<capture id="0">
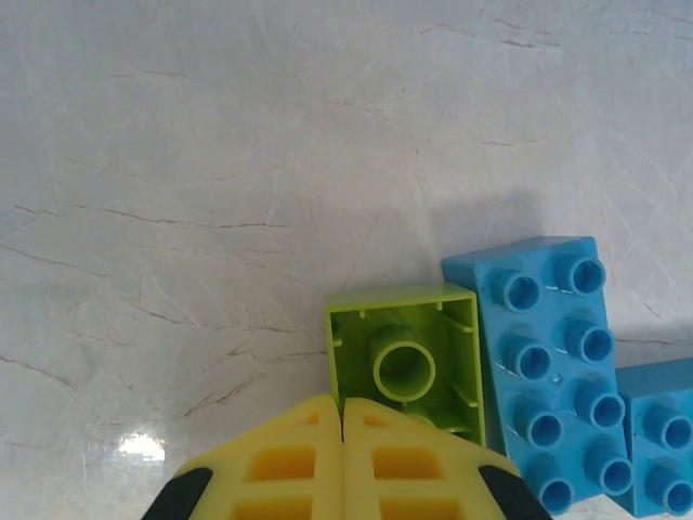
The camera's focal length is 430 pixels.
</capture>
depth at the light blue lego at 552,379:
3.9 in
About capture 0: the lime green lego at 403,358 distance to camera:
4.2 in
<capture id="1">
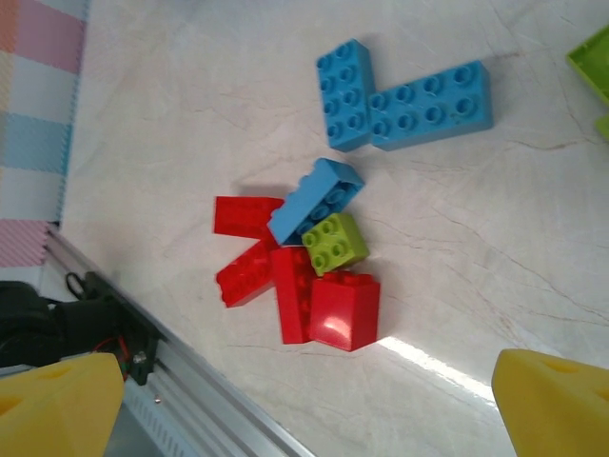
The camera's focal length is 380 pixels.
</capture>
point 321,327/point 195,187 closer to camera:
point 321,327
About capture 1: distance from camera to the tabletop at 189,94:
15.2 in
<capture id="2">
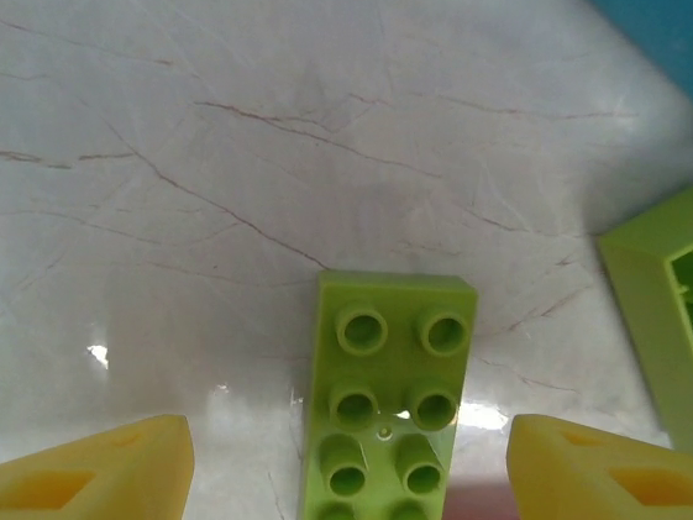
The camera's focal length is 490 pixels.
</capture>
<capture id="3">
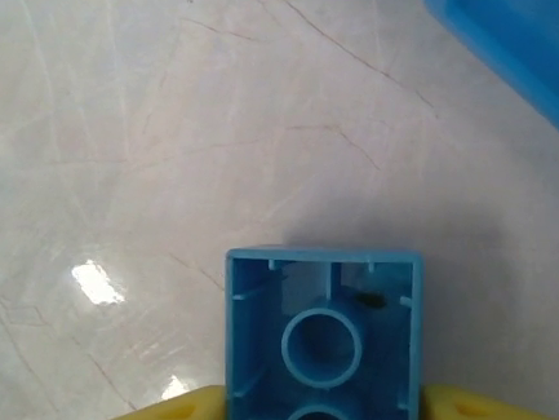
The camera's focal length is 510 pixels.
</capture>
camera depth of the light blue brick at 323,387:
3.4 in
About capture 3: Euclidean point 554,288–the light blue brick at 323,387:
1.9 in
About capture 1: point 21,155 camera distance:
24.0 in
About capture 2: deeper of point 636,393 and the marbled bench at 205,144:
point 636,393
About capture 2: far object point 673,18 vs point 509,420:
point 509,420
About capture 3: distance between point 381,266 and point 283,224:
0.9 in
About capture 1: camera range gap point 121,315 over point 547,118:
10.5 in
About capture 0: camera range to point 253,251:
4.1 in
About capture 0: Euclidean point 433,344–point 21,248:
3.9 in
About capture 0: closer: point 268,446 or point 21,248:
point 268,446
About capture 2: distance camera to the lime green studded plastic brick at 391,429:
4.0 in
